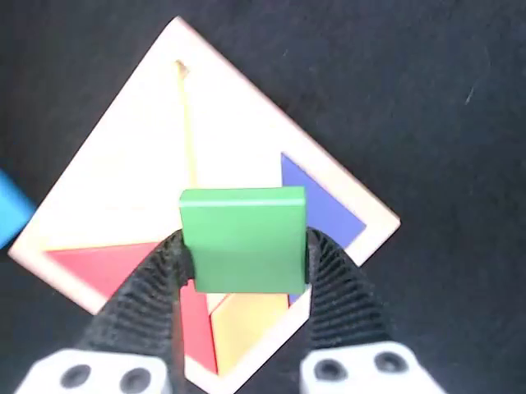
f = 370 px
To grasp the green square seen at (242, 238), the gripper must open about 3.9 cm.
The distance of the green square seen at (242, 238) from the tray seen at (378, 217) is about 6.9 cm.
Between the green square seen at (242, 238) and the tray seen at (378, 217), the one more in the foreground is the green square.
